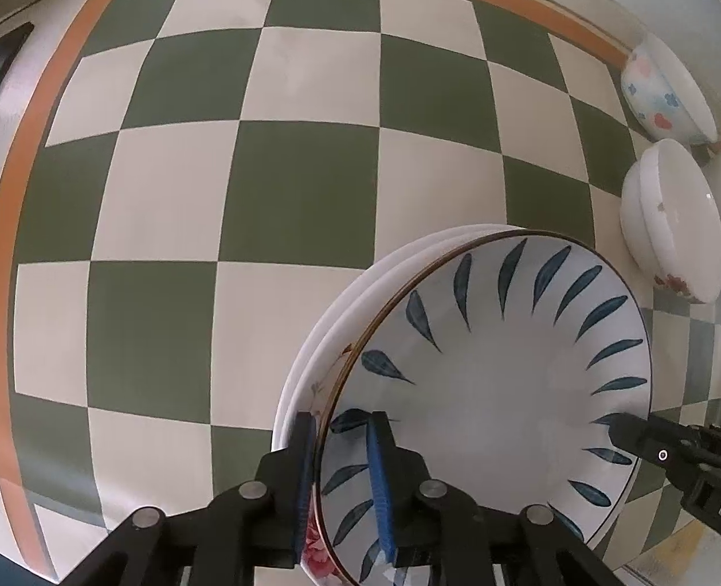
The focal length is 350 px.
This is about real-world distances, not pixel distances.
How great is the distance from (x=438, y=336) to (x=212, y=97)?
0.177 metres

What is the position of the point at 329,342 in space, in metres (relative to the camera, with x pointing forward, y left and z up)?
(0.119, 0.010, -0.017)

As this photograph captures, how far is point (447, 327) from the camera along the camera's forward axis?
0.145 meters

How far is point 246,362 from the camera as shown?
0.161 m

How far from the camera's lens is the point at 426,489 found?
0.240ft

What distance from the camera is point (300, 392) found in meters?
0.117

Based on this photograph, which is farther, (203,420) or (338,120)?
(338,120)

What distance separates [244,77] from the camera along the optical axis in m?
0.171

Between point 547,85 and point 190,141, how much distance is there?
0.803 ft

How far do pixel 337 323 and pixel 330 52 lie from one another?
0.170 meters

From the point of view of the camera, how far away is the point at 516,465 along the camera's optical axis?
0.156 m

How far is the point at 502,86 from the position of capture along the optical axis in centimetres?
19.6

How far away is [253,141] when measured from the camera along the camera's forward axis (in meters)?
0.169

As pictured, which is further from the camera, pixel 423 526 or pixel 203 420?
pixel 203 420

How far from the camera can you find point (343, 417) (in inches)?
4.99

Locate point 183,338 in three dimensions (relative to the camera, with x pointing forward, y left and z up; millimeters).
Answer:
(157, 88, -21)

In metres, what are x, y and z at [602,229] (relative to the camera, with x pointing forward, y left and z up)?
(0.201, -0.168, 0.049)

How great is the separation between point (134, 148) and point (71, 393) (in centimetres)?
14.5

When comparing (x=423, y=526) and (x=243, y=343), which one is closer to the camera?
(x=423, y=526)

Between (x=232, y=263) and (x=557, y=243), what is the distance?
0.149 metres

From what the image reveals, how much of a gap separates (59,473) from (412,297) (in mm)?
233
